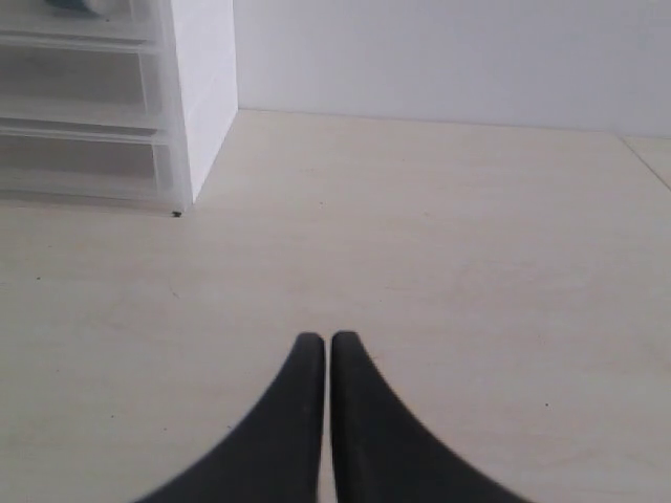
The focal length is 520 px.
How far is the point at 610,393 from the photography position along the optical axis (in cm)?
32.3

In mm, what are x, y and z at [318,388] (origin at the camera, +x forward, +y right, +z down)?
(91, -3, 28)

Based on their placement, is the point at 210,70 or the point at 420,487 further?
the point at 210,70

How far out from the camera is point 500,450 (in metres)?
0.29

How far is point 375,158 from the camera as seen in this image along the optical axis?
22.79 inches

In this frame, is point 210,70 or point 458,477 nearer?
point 458,477

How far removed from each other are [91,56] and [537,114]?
0.52 meters

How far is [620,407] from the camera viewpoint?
1.035ft

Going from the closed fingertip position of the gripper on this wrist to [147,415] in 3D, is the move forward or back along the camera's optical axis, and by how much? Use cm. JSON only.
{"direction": "forward", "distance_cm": 17.0}

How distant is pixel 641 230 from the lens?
0.49 meters

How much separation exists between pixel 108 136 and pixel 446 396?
32.6 cm

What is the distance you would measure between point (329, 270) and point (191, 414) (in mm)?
155

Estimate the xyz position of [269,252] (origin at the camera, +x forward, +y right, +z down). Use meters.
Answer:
(0.423, -0.053, 0.018)

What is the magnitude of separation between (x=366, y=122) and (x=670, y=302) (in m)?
0.39

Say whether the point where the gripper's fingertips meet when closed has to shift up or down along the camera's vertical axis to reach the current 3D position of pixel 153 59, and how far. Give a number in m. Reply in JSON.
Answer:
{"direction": "up", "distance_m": 0.160}

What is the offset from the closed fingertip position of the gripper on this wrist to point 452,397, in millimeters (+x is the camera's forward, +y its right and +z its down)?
(192, 72, 69)

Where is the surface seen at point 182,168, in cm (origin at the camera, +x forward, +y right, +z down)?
(45.2, -13.2, -5.4)

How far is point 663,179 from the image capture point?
57.8 centimetres

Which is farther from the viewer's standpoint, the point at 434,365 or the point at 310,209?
the point at 310,209

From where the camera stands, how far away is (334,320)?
0.36 metres

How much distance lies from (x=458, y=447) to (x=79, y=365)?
228 millimetres

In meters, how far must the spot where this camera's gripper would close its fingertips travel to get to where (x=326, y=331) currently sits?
0.23

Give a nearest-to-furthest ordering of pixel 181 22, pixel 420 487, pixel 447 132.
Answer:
pixel 420 487
pixel 181 22
pixel 447 132

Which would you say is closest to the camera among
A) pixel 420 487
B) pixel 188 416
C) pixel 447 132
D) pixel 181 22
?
pixel 420 487

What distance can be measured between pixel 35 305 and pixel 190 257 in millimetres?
109

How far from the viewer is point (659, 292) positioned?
0.41 meters

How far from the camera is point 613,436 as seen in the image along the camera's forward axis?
0.976 feet
